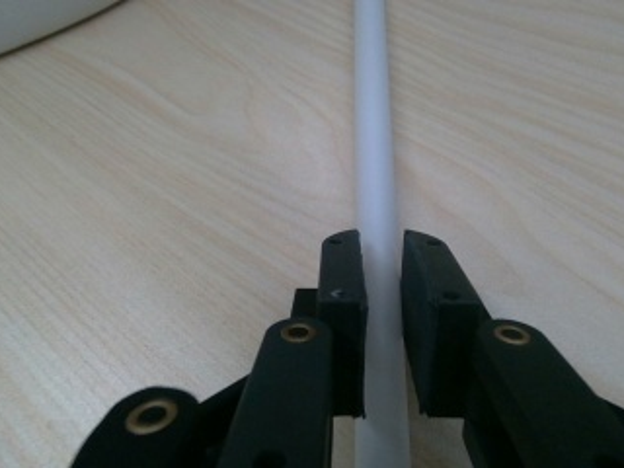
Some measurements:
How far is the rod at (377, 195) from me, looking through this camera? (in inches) I'd say 4.4 inches.
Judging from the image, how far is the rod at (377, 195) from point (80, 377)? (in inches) I'd say 3.6 inches.
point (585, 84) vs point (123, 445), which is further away Point (585, 84) is the farther one.
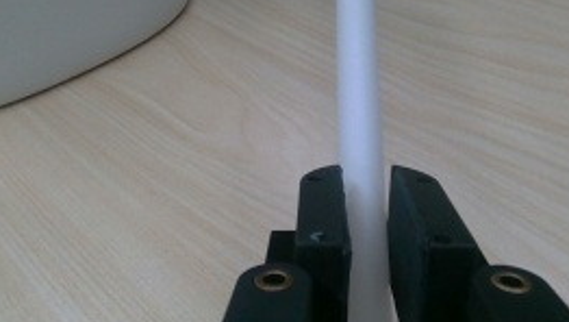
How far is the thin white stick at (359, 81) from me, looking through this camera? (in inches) I'd say 4.7 inches.
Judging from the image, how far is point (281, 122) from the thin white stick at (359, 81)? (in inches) I'd say 3.9 inches.
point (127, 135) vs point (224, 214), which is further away Point (127, 135) is the farther one.
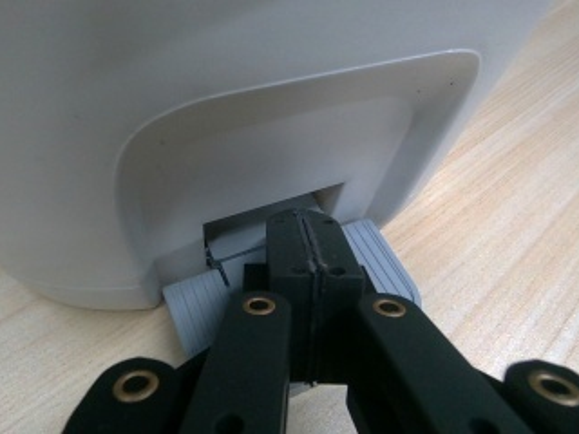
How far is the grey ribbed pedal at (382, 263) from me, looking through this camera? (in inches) I'd say 3.9 inches.
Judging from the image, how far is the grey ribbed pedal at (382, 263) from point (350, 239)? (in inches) I'd say 0.4 inches.
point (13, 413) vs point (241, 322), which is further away Point (13, 413) is the farther one.
